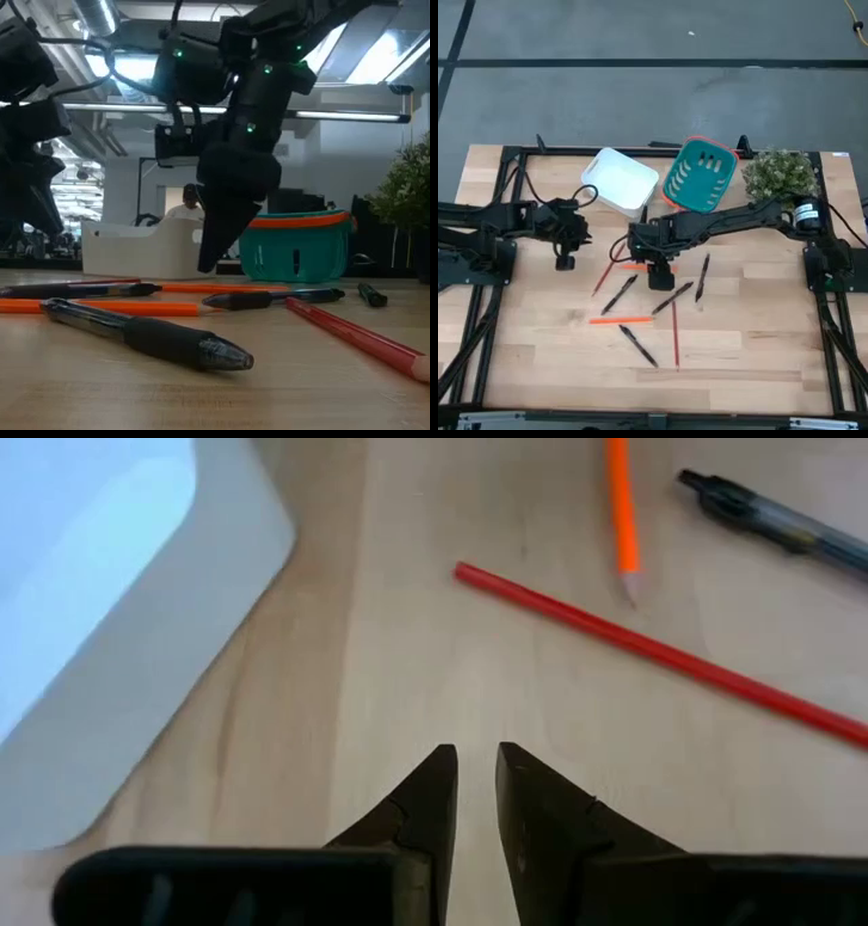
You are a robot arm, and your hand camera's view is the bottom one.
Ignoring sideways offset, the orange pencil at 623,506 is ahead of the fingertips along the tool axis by 0.10 m.
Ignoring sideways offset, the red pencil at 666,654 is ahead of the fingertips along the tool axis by 0.06 m.
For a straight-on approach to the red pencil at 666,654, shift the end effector 0.07 m right and 0.01 m up.
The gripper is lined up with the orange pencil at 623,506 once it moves 0.07 m right and 0.06 m up.
